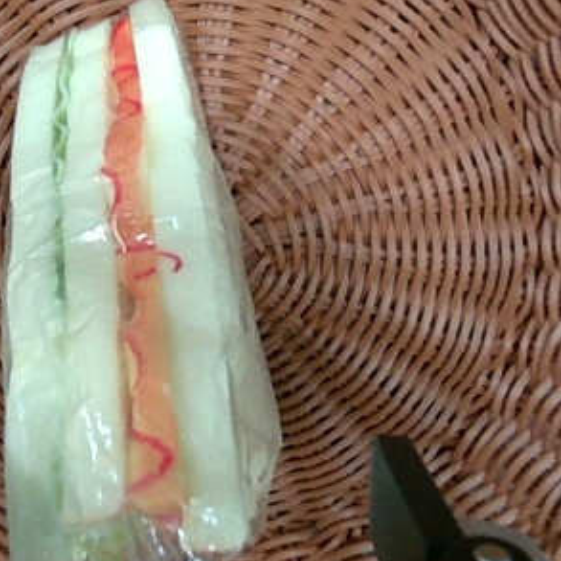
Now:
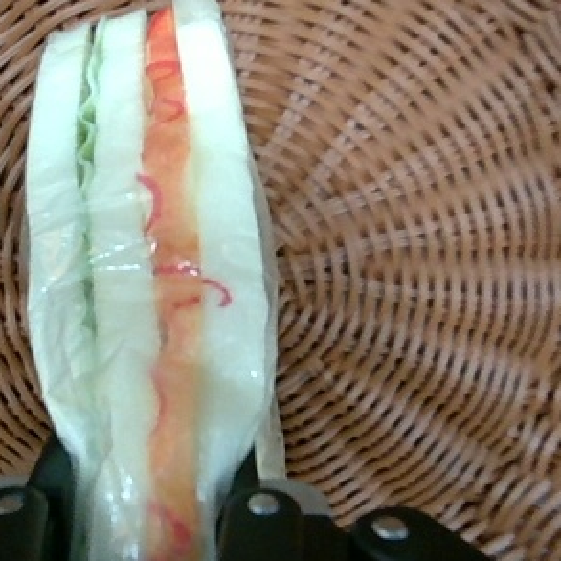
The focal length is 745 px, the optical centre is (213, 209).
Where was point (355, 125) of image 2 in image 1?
[322, 100]
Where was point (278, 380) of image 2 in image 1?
[262, 337]
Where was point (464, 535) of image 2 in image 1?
[440, 476]
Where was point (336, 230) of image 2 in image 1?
[308, 198]
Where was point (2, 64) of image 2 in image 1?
[0, 56]
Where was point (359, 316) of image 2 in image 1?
[333, 277]
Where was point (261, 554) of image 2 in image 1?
on the gripper
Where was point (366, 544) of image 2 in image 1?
on the gripper
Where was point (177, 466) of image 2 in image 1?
[155, 399]
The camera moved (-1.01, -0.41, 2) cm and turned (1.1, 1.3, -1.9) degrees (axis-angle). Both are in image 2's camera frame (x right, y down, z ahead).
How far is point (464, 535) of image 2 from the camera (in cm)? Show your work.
Match in image 1: (440, 476)
Lens distortion: small
Corrected for the turn = (440, 476) rotated by (-1.1, -1.3, 1.9) degrees = (414, 498)
Shift in x = 414 - 464 = -50 px
Pixels from centre = 414 - 213 = 201 px
Depth = (focal length · move right - pixels from centre · move ahead) / shift = (745 · (-1.01) - 201 · 2) / (-50) = (-752.45 - 402) / (-50) = -1154.45 / (-50) = 23.1 cm
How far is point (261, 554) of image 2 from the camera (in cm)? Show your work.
Match in image 1: it moves with the camera, so can't triangulate
Depth ≈ 10.2 cm
